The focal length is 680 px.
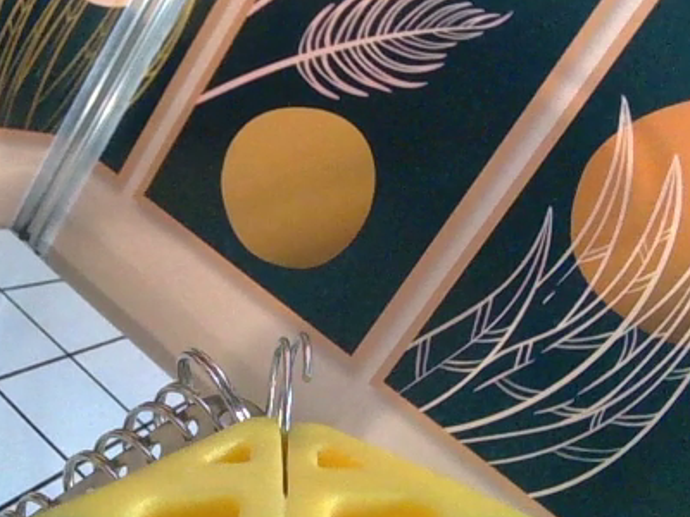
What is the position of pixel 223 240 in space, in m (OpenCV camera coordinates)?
(-0.139, -0.021, 0.771)

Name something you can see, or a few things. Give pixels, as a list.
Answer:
- thin silvery wire keyring (287, 374)

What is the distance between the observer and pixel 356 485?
0.075 m

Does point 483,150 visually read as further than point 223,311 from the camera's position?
No

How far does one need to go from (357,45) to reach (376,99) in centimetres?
6.1

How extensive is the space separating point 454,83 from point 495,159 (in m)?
0.086

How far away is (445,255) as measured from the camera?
0.707 meters

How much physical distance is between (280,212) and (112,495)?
686 millimetres

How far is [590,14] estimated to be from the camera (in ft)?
2.128

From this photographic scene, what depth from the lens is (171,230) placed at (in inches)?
31.00

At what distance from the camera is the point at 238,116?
0.752 metres

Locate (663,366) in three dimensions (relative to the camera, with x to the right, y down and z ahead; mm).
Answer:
(289, 97, 664)

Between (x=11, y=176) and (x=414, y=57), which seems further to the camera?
(x=11, y=176)

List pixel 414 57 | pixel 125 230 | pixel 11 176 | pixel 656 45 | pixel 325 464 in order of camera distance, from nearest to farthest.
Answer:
pixel 325 464, pixel 656 45, pixel 414 57, pixel 11 176, pixel 125 230

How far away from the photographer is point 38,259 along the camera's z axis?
735 millimetres

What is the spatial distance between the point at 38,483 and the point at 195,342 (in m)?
0.323

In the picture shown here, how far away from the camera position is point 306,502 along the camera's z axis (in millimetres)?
71

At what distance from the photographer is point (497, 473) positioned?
27.91 inches
